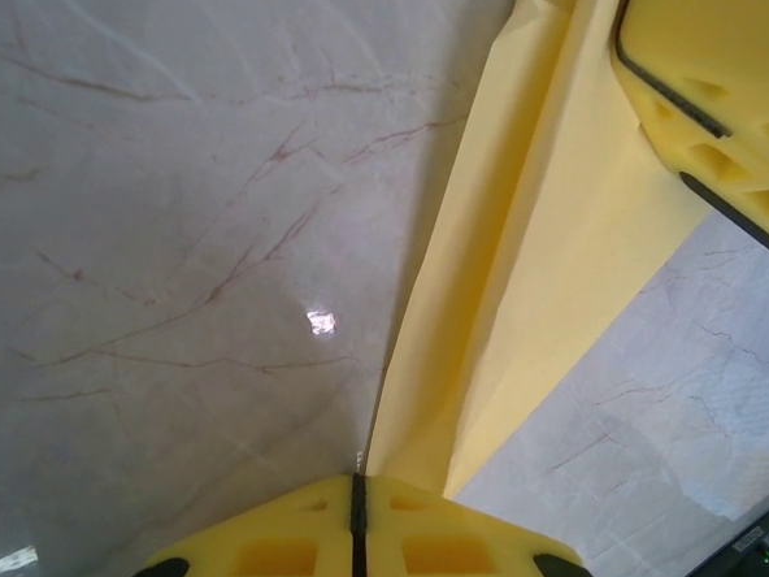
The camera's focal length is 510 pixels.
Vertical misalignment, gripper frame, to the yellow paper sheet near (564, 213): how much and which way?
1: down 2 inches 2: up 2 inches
2
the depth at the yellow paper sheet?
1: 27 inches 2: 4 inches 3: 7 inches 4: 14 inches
2
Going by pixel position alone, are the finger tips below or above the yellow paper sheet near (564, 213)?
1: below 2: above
1
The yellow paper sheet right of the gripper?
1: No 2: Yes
2
